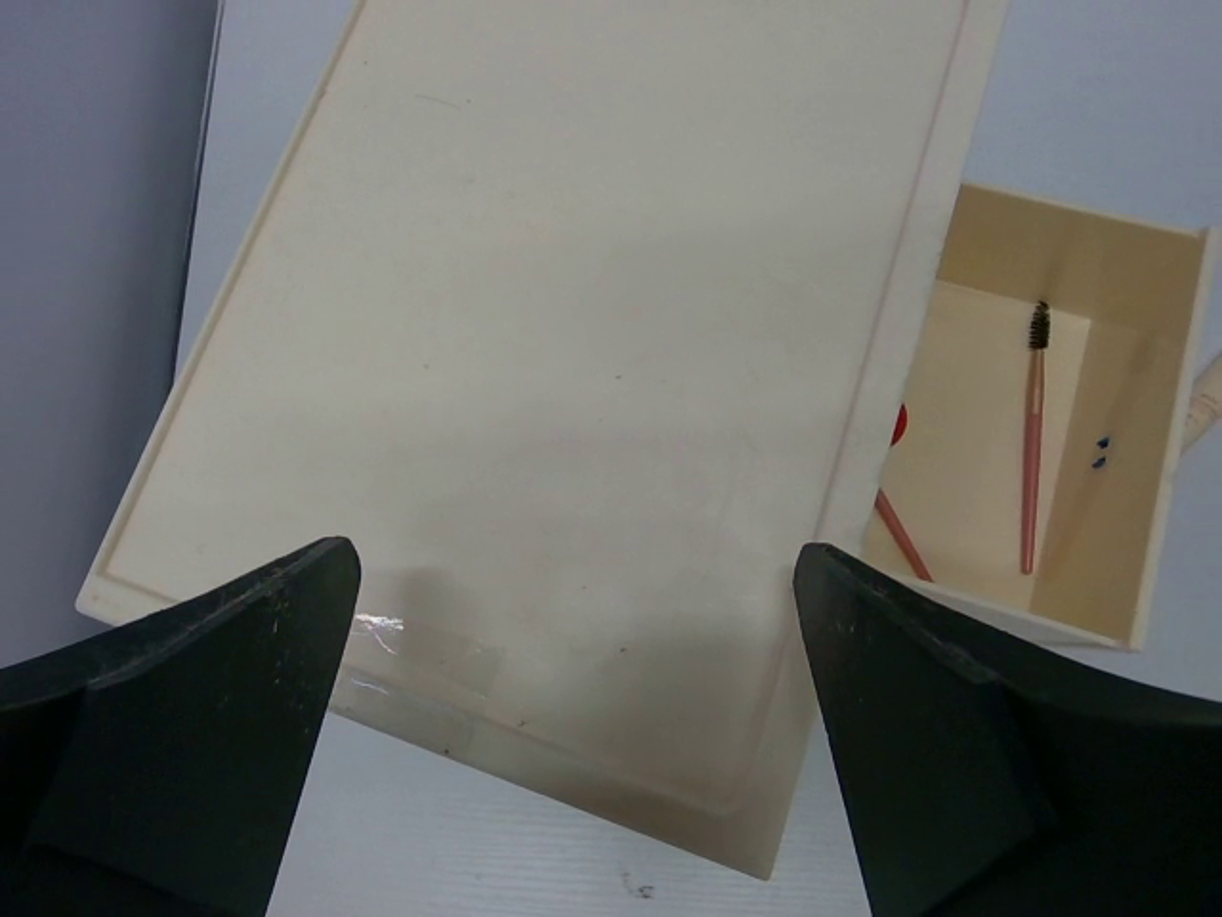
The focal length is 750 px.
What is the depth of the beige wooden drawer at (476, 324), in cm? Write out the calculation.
True size ~ 16.3 cm
Opposite edges: (240, 259), (886, 439)
Size in the image = sqrt((886 - 240)**2 + (439 - 259)**2) = 671 px
Distance = focal length * true size / size in the image = 750 * 16.3 / 671 = 18.2 cm
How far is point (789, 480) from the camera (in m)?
0.16
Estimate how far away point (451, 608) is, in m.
0.17
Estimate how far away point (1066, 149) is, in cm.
42.2
